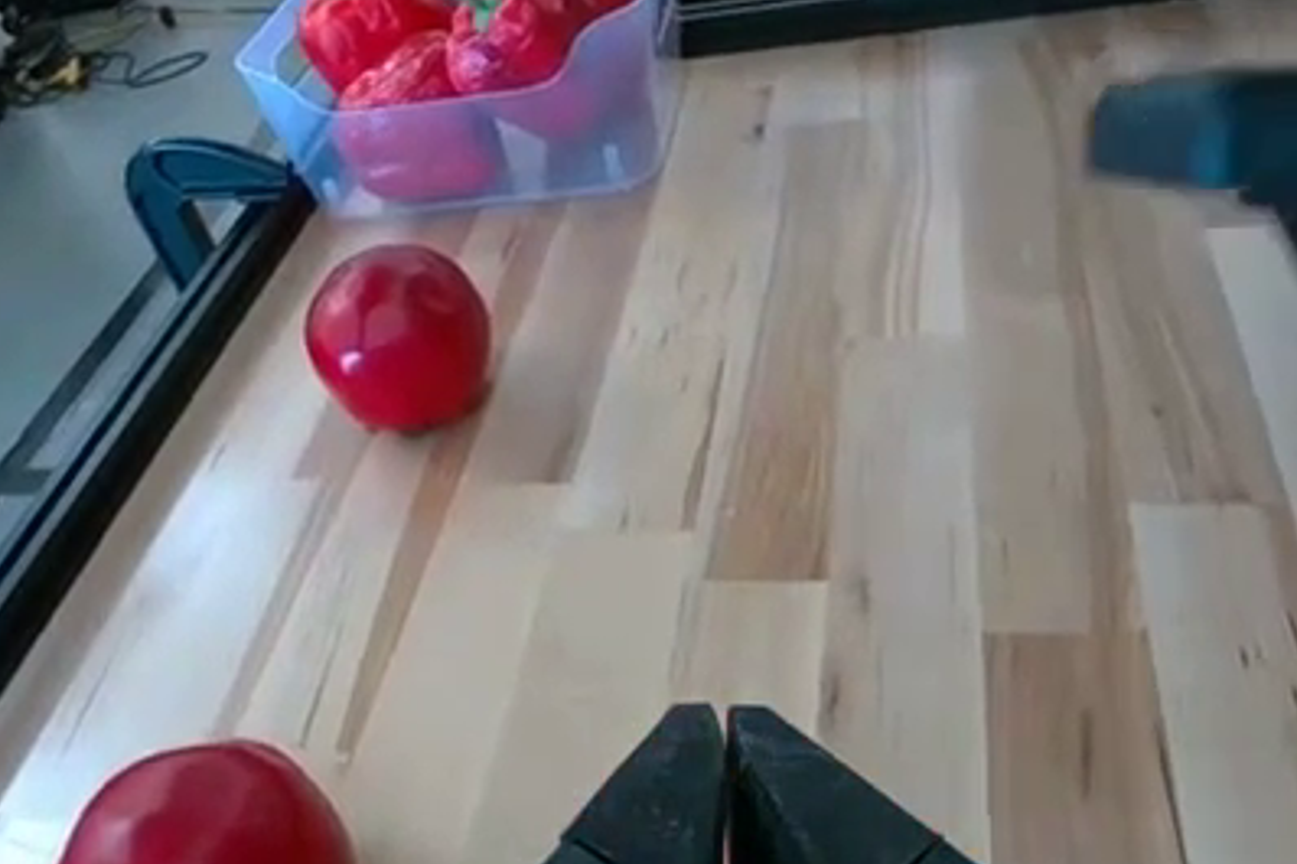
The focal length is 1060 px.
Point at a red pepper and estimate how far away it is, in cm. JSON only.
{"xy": [418, 145], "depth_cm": 47.8}
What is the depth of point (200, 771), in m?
0.248
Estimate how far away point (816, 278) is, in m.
0.422
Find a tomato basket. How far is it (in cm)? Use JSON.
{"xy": [571, 132], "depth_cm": 47.0}
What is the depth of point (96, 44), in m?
3.470
